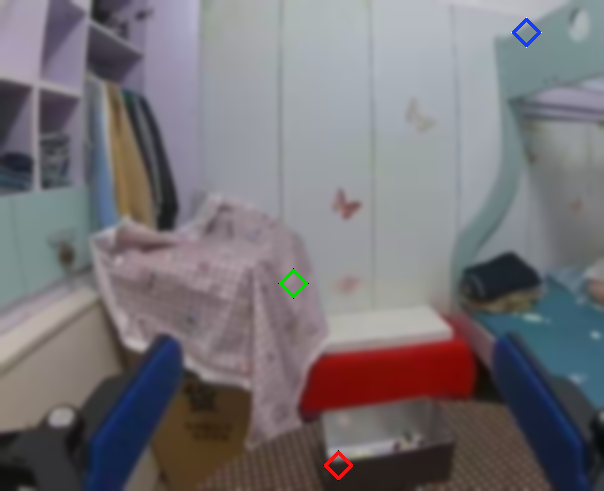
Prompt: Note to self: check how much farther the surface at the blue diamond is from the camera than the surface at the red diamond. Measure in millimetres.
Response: about 877 millimeters

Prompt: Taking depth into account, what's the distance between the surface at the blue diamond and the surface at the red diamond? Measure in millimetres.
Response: about 1680 millimeters

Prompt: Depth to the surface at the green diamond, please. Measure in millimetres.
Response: about 1320 millimeters

